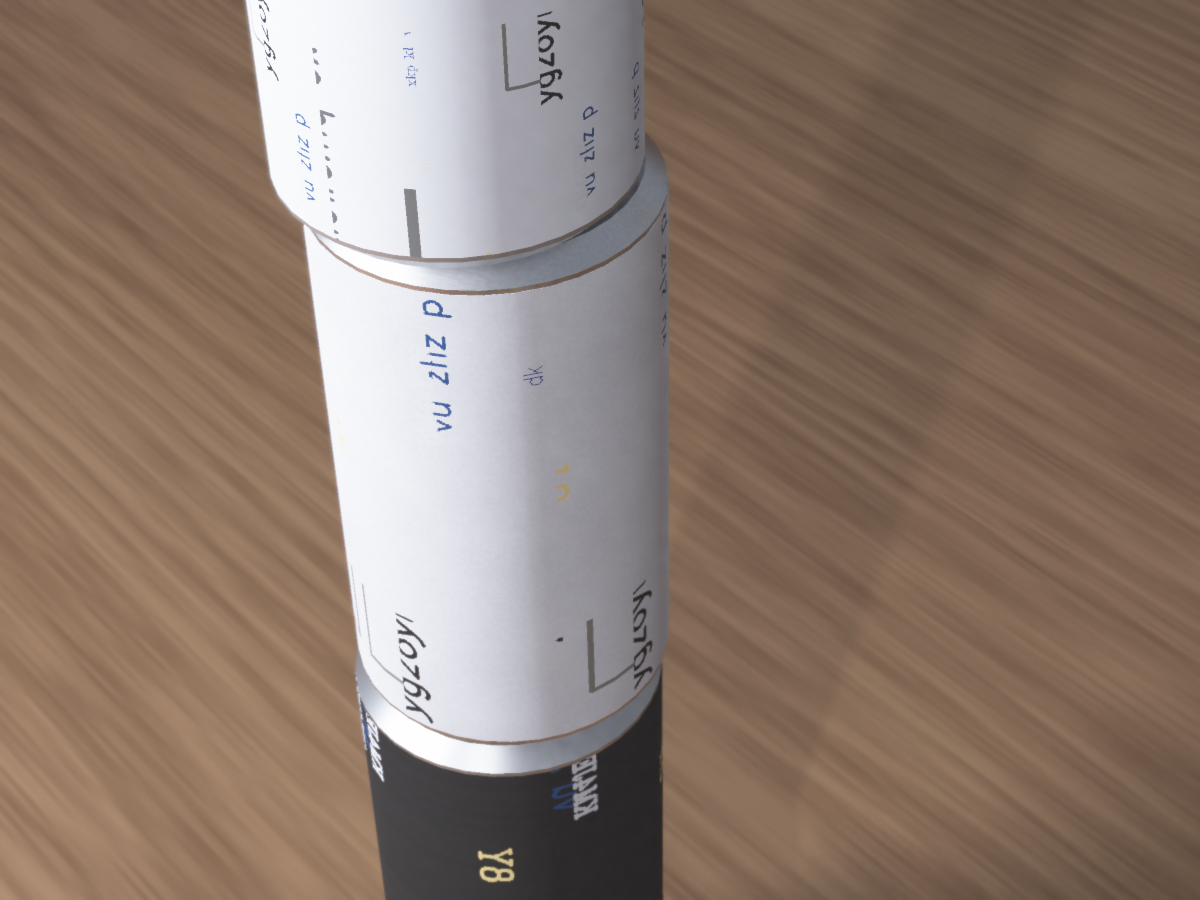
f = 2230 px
extra depth of pixel (x=1043, y=568) over pixel (x=582, y=178): 400 millimetres
closest to lens, the can at (x=506, y=472) or pixel (x=676, y=816): the can at (x=506, y=472)
camera depth of pixel (x=670, y=870): 673 millimetres
more remote of pixel (x=951, y=381) and pixel (x=499, y=590): pixel (x=951, y=381)
pixel (x=485, y=749) distance from lens: 457 millimetres
pixel (x=582, y=178) to pixel (x=1043, y=568) straight line: 437 millimetres
range the can at (x=506, y=472) to pixel (x=670, y=870): 298 millimetres
